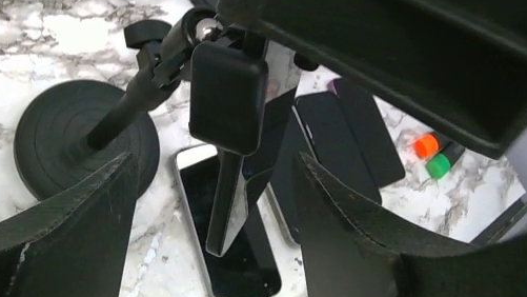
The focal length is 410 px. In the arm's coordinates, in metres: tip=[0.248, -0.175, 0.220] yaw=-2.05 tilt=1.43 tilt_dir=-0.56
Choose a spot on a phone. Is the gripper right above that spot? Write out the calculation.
Phone: at (241, 278)
Going straight down, the gripper lands at: (215, 162)
Error right in the picture: about 0.132 m
Error up in the picture: about -0.005 m
Picture right, in the arm's axes = (cos(yaw), sin(yaw)) = (cos(-2.05), sin(-2.05)) = (-0.461, -0.887)
Picture up, in the arm's axes = (-sin(yaw), cos(yaw)) = (0.887, -0.461)
Move = error right * picture right + error up * picture up = 0.132 * (-0.461, -0.887) + (-0.005) * (0.887, -0.461) = (-0.065, -0.115) m
Target = tip + move = (0.248, -0.175) + (-0.065, -0.115) = (0.183, -0.290) m
Length of the move = sqrt((-0.065)^2 + (-0.115)^2) = 0.132 m
Lined up (within 0.02 m)? 0.132 >= 0.02, so no
